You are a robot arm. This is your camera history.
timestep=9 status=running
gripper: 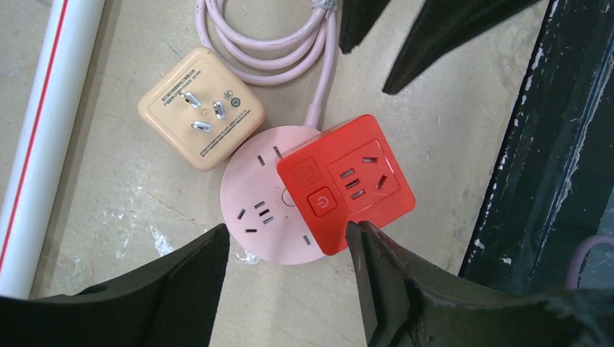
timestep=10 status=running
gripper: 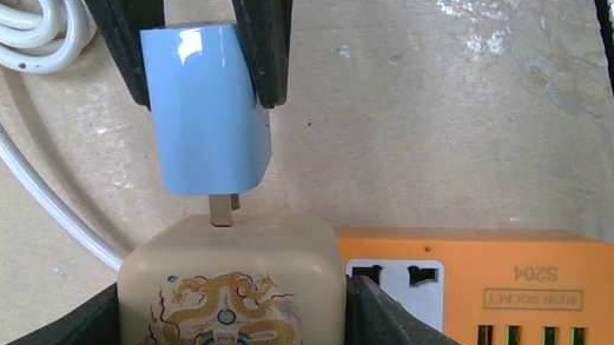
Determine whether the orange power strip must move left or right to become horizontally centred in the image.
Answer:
left
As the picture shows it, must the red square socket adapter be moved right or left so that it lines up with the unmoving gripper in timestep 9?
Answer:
left
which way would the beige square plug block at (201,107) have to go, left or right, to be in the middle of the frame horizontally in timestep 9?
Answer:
right
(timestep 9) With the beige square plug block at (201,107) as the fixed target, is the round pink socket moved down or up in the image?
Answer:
up
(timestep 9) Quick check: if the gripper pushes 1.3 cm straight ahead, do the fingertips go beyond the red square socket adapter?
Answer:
no
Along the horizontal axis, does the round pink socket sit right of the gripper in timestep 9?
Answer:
no
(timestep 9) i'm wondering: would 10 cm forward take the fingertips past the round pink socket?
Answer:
yes
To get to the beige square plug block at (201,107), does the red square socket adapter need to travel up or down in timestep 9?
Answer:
up
